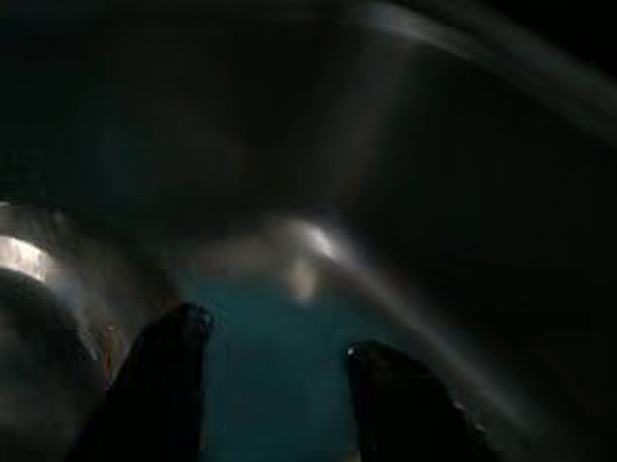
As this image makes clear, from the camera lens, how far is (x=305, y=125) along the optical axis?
46.7 centimetres

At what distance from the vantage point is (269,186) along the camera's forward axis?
1.589 ft

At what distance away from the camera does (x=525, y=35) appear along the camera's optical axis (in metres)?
0.465

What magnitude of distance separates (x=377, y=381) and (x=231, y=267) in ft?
1.293

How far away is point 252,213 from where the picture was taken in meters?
0.491

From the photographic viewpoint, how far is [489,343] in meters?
0.477

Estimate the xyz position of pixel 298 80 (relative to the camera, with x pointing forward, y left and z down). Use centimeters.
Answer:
(44.6, 0.7, -8.7)

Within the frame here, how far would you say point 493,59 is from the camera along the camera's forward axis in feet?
1.506

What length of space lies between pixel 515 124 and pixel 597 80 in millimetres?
48

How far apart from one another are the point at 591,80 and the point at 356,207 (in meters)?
0.155

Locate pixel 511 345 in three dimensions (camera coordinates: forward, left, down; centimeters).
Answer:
(46.8, -11.9, 6.8)

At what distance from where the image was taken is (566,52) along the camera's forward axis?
45.6 centimetres

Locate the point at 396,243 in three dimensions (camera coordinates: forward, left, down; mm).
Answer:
(505, -56, 8)

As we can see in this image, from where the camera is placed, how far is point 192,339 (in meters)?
0.087

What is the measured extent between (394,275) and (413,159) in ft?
0.253

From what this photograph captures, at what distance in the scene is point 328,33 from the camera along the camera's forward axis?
1.438ft
